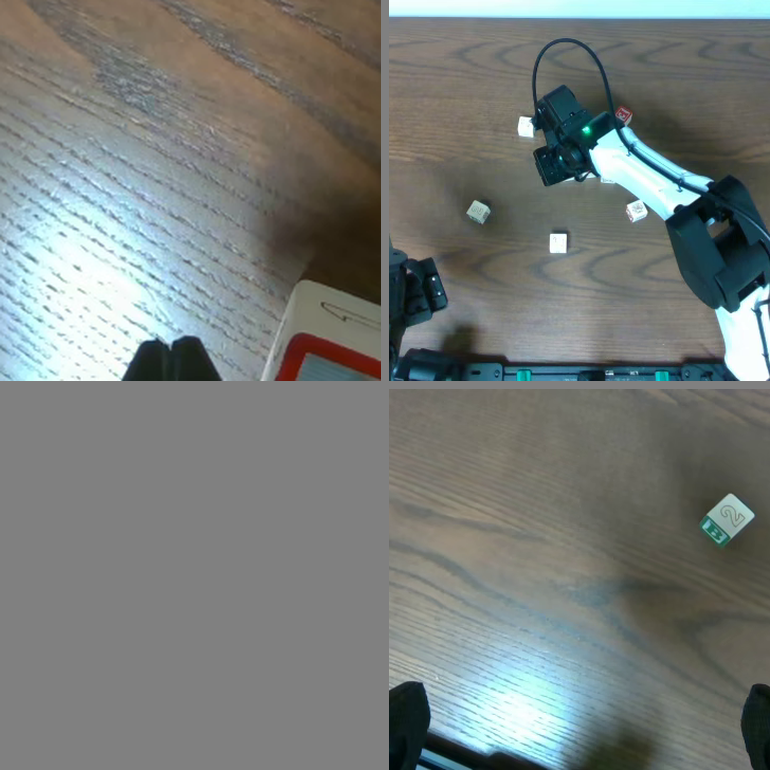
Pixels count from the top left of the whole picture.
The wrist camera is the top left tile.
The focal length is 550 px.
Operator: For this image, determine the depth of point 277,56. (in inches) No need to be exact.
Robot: 5 in.
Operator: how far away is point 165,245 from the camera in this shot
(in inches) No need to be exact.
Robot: 5 in.
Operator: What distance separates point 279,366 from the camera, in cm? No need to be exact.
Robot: 10 cm.
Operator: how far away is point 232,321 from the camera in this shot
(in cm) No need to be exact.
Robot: 13 cm.
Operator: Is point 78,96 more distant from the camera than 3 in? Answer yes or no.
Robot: Yes.
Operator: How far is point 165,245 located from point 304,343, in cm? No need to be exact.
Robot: 5 cm.
